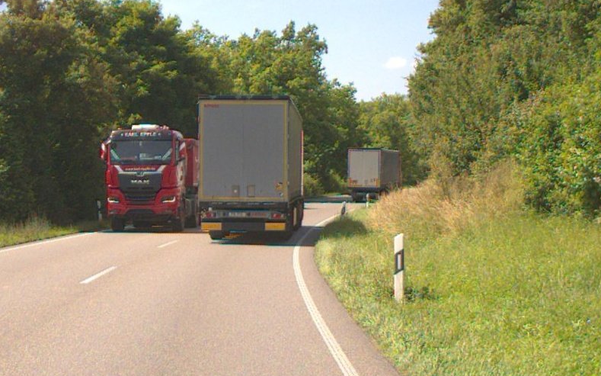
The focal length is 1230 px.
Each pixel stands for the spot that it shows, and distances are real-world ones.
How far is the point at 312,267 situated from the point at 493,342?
535 inches

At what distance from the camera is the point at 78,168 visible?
51.9 m

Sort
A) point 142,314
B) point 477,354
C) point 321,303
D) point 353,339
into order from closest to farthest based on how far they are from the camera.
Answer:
point 477,354 → point 353,339 → point 142,314 → point 321,303

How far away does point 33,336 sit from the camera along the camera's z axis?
12.6 m

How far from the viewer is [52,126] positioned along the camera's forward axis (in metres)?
45.7

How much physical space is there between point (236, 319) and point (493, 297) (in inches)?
133

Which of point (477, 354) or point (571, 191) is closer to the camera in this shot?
point (477, 354)

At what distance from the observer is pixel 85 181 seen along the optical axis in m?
52.9

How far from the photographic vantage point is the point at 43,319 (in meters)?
14.5

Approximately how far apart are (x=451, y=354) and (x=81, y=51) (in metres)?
37.2

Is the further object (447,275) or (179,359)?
(447,275)

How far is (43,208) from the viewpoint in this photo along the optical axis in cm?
4406

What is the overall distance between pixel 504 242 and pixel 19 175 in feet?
79.4

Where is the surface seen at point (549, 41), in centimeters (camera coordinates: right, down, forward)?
(988, -555, 4967)

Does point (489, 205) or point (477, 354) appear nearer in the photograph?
point (477, 354)

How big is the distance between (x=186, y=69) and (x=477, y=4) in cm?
1814

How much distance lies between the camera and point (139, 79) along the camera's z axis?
67.4 metres

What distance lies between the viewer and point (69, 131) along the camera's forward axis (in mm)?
51157

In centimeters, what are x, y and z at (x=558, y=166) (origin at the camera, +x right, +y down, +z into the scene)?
(526, -42, 2554)

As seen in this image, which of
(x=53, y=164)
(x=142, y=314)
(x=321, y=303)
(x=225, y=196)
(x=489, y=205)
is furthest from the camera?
(x=53, y=164)

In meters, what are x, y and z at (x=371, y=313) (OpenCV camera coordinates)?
(0.84, 1.42, 14.71)

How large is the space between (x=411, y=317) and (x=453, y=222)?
43.6ft

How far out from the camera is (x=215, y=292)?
18.7 m
